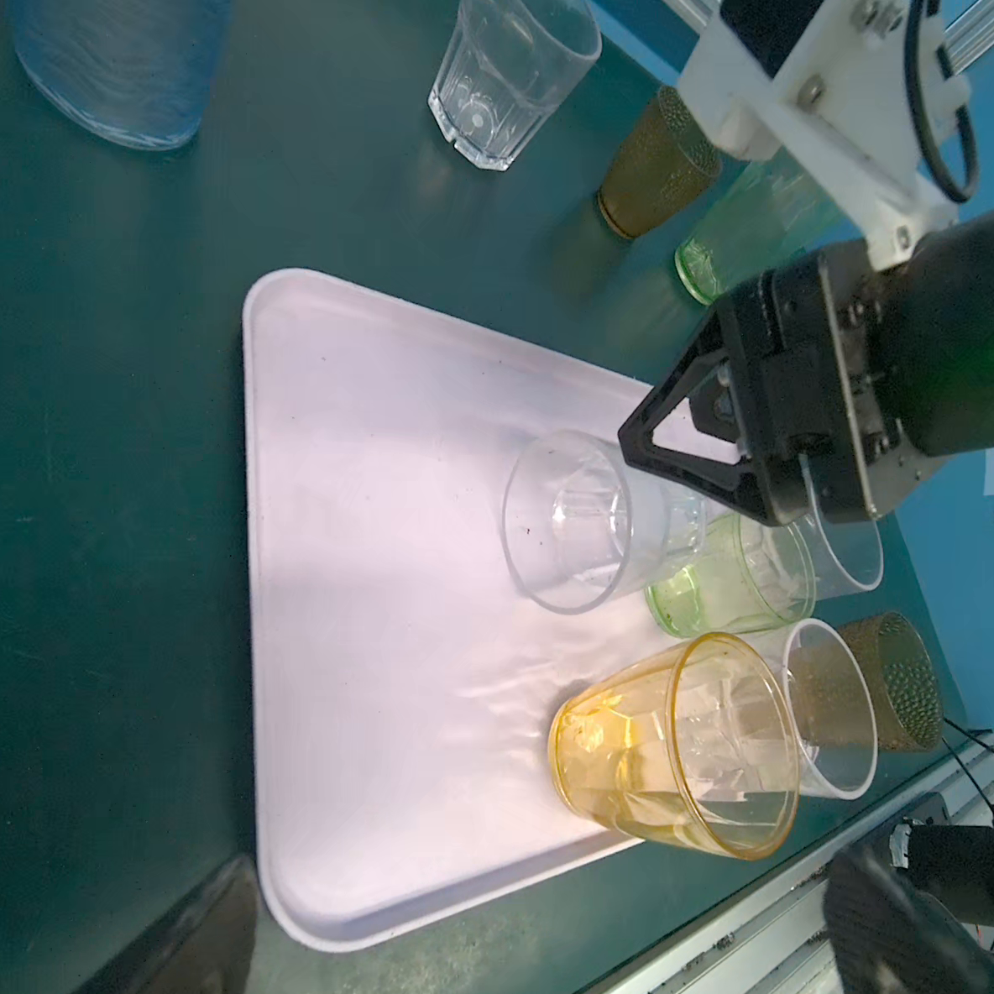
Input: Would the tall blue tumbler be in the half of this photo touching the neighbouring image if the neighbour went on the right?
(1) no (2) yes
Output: 1
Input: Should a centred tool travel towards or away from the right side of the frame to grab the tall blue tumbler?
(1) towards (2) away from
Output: 2
